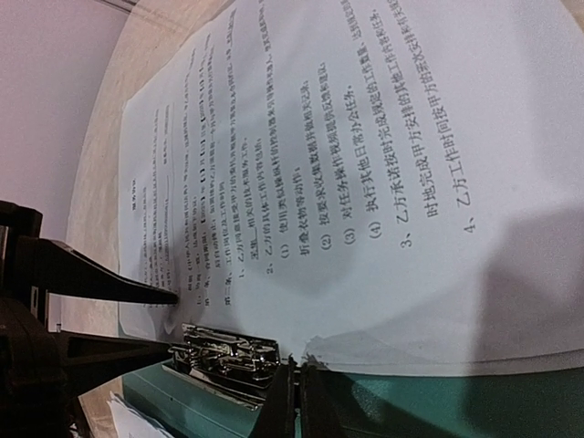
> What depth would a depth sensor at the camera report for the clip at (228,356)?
12.6 cm
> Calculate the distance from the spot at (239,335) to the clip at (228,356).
1.3 cm
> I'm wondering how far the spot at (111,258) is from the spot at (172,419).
15.3 cm
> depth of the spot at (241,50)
15.1 cm
